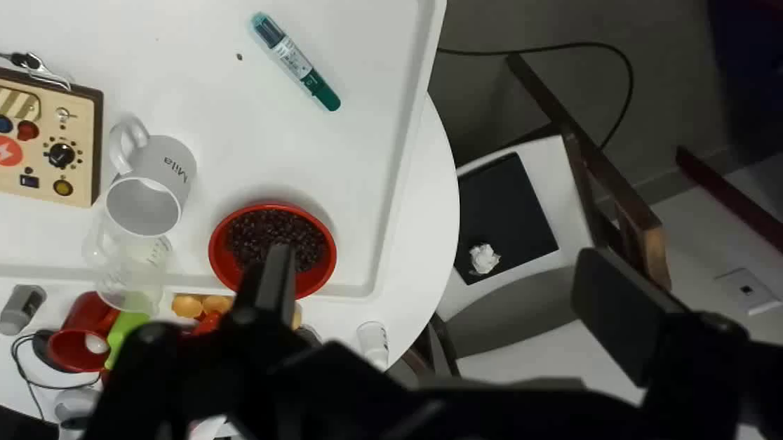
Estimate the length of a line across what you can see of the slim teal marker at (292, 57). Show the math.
True span ≈ 13.2 cm
Edge pixels: (255, 15), (338, 108)
Span in the image = √((338 - 255)² + (108 - 15)²) = 125 px
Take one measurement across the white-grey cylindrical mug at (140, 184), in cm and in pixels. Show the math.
True span ≈ 11.7 cm
Edge pixels: (125, 229), (158, 136)
Span in the image = √((158 - 125)² + (229 - 136)²) = 99 px
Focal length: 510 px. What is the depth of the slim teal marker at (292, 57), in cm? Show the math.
Depth = focal length × true span / span in the image = 510 × 13.2 / 125 = 53.9 cm
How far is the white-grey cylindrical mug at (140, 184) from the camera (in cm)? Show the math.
Depth = focal length × true span / span in the image = 510 × 11.7 / 99 = 60.3 cm
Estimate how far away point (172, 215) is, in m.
0.589
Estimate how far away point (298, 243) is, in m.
0.667
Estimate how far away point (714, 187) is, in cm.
135.4
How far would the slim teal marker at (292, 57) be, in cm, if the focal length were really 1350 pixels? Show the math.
Depth = focal length × true span / span in the image = 1350 × 13.2 / 125 = 142.6 cm
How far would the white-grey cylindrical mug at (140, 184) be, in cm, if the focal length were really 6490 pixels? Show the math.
Depth = focal length × true span / span in the image = 6490 × 11.7 / 99 = 767.0 cm
